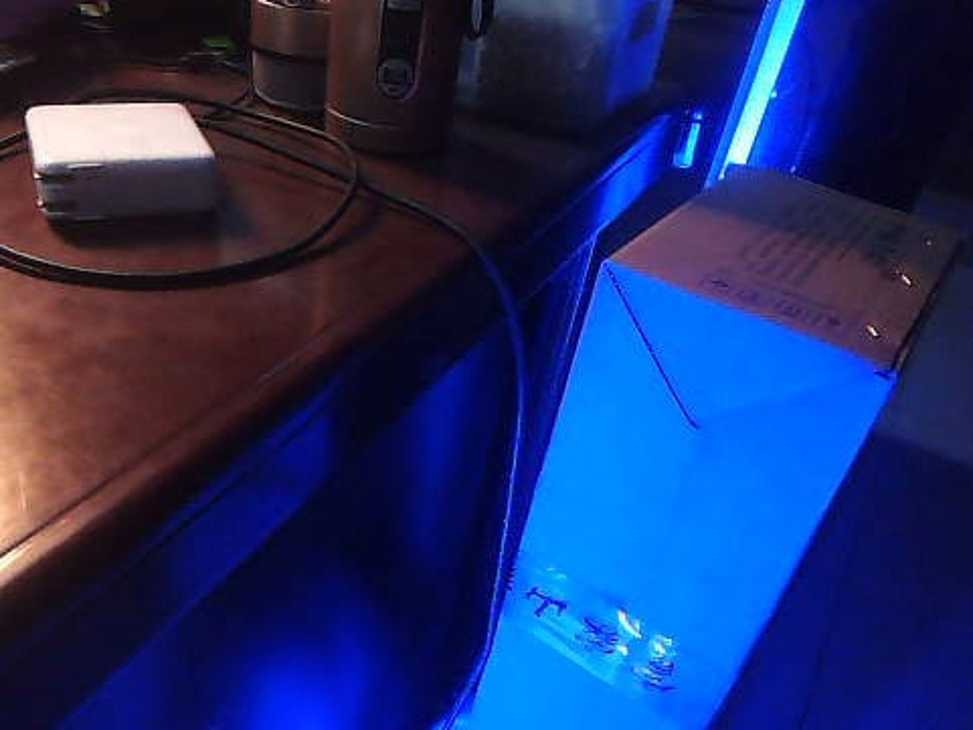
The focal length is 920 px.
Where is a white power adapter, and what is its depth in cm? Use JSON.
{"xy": [106, 160], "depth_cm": 40.4}
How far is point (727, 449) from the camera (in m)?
0.373
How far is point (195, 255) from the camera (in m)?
0.398
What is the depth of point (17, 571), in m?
0.250
